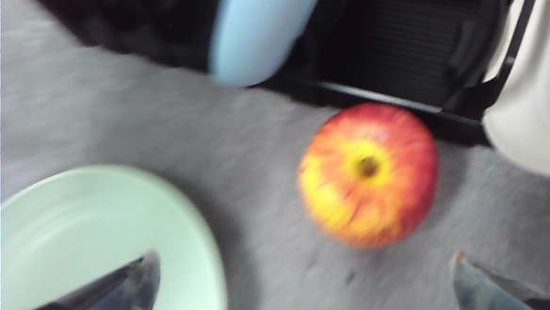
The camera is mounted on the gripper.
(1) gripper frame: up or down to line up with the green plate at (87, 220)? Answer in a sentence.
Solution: The gripper should go down.
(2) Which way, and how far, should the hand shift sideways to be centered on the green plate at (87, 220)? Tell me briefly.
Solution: Should be 0.152 m to the left.
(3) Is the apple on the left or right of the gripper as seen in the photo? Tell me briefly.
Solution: Easy: right.
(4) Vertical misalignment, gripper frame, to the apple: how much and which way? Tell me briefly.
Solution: Around 0.003 m up, I think.
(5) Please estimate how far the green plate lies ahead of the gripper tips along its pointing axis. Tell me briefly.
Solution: Estimated 0.149 m.
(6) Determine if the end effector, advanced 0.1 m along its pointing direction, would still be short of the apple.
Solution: no
